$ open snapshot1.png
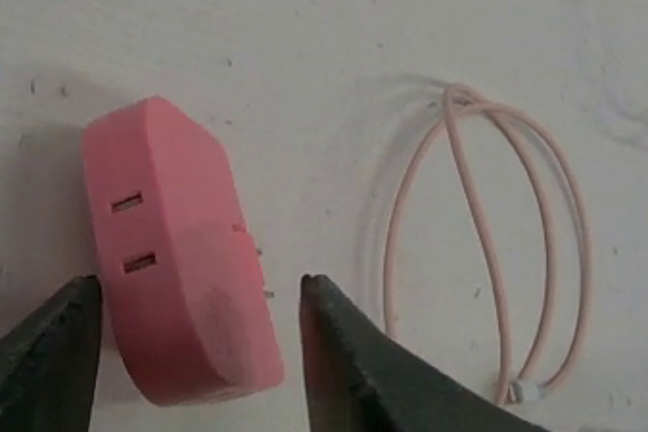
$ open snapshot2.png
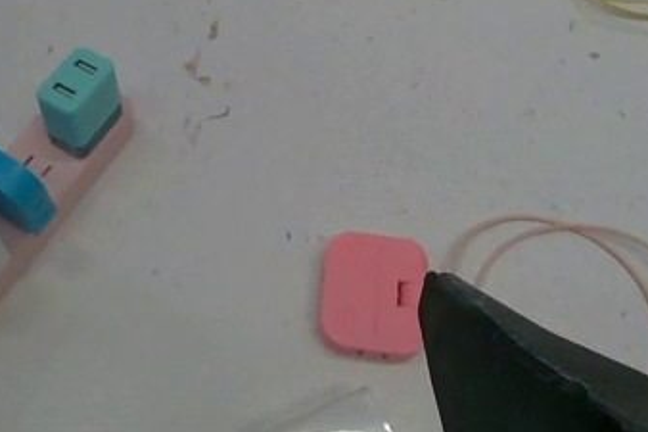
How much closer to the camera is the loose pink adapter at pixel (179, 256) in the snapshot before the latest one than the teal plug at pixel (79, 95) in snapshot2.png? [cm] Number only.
22.9
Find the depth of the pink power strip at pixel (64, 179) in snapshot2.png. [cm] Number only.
40.7
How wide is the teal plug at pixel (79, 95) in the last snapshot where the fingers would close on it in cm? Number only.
5.1
